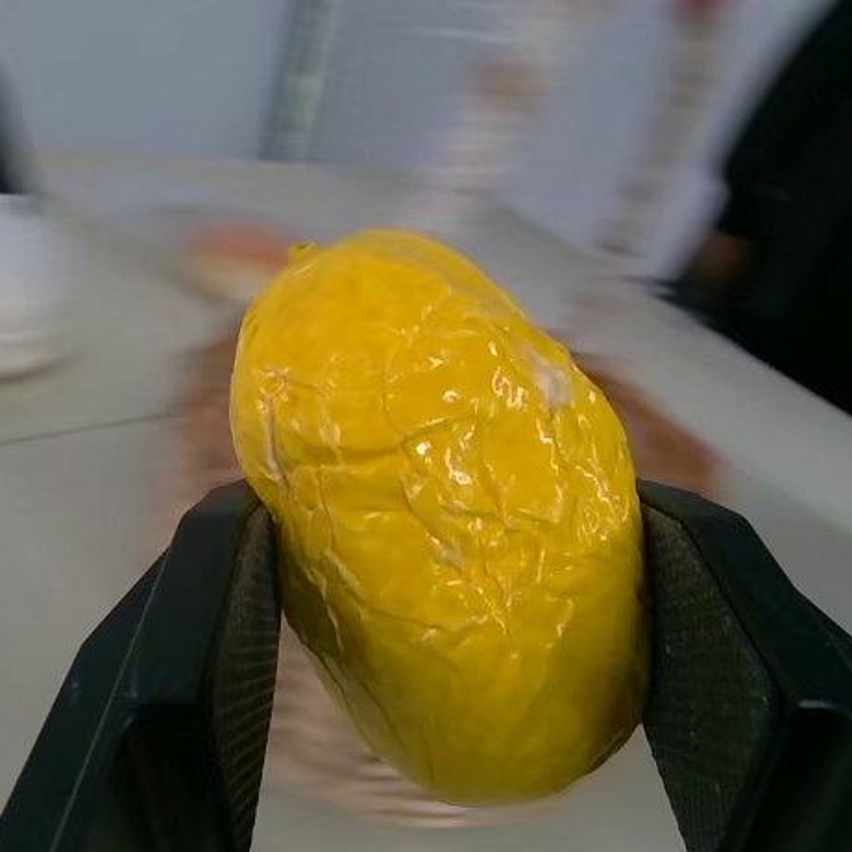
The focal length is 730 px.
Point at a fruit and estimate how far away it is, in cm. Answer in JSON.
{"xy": [431, 516], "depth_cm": 7.6}
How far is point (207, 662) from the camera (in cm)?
6.1
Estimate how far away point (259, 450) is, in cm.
8.6
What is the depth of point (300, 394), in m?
0.082
